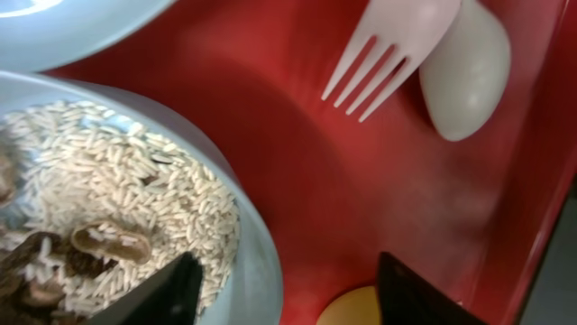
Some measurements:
Which lies at a shorter distance from the camera: the red tray at pixel (343, 199) or the fork at pixel (397, 32)? Answer: the fork
I need to know which of point (403, 162) and point (499, 43) is farther from the camera. Answer: point (403, 162)
Could you work out the distance between the red tray at pixel (343, 199) and point (238, 153)? Answer in metres. Answer: 0.049 m
What is the distance between point (499, 43) and the fork at pixel (397, 32), measured point to point? Answer in metres. Answer: 0.045 m
Is point (230, 144) nearer the camera than point (531, 260), or is it the reverse? Answer: point (230, 144)
What's the camera's distance to point (41, 218)? Answer in metres. Answer: 0.102 m
